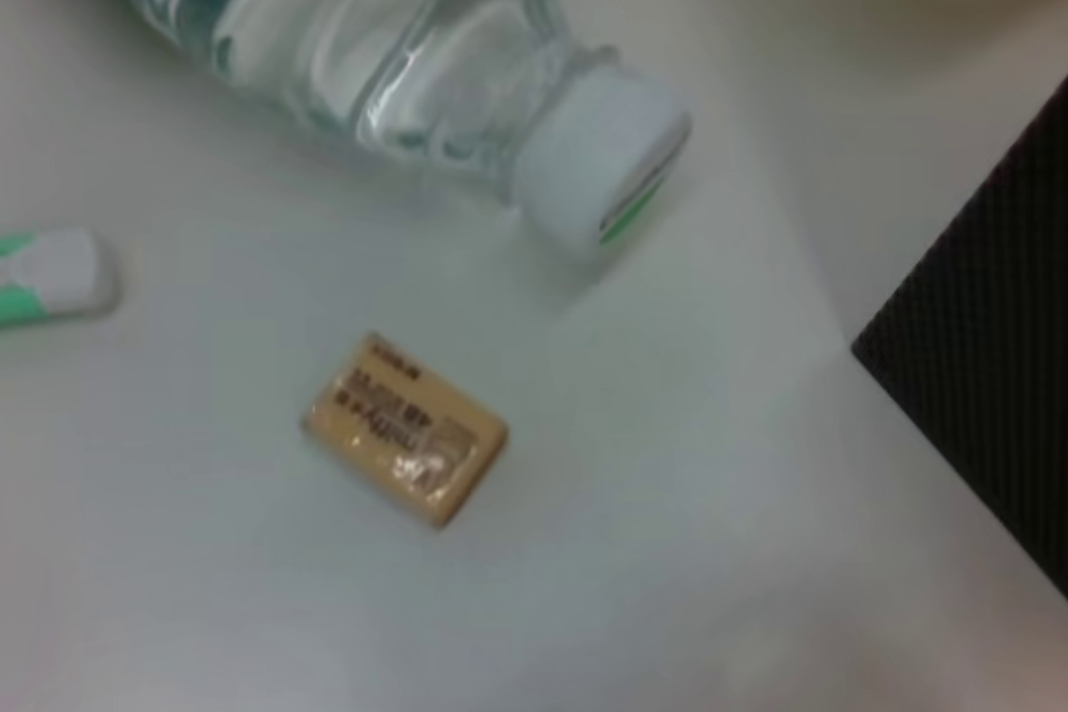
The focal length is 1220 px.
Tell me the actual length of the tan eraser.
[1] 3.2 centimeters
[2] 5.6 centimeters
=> [1]
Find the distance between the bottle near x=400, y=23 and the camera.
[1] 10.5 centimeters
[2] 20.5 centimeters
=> [2]
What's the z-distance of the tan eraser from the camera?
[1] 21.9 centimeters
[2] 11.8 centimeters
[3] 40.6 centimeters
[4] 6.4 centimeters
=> [1]
